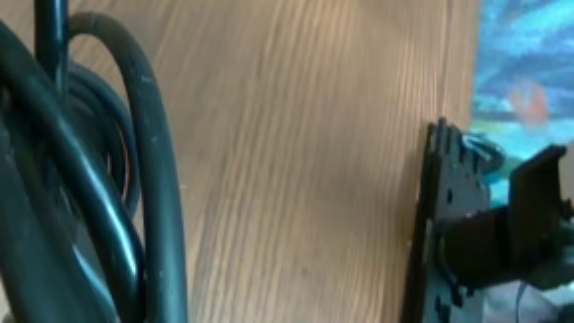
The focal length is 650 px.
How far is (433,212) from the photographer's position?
0.615 metres

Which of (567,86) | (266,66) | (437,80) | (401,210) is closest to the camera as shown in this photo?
(266,66)

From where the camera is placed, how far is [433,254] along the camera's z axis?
58.4 centimetres

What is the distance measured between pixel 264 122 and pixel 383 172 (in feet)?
0.455

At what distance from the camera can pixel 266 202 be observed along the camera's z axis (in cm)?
52.2

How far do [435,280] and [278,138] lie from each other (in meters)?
0.180

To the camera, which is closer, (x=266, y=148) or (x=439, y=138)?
(x=266, y=148)

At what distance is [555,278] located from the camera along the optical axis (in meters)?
0.500

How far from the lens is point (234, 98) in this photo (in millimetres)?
541

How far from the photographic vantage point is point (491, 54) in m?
1.173

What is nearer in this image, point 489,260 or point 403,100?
point 489,260

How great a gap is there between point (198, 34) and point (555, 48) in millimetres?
789

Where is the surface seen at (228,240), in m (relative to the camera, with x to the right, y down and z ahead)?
(-0.045, 0.059, 0.484)

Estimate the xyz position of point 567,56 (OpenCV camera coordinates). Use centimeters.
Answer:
(45.5, -17.2, 114.6)

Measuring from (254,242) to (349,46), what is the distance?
25.7cm

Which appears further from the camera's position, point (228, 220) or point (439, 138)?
point (439, 138)

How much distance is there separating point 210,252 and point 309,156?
14.5 centimetres

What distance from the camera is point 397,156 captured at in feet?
2.129

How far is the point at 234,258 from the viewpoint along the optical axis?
482 mm

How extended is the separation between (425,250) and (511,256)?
0.086m

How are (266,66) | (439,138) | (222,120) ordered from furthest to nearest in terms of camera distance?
(439,138)
(266,66)
(222,120)

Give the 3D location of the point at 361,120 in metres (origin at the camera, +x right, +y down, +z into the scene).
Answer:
(0.068, -0.039, 0.635)

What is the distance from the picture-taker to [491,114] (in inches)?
50.43
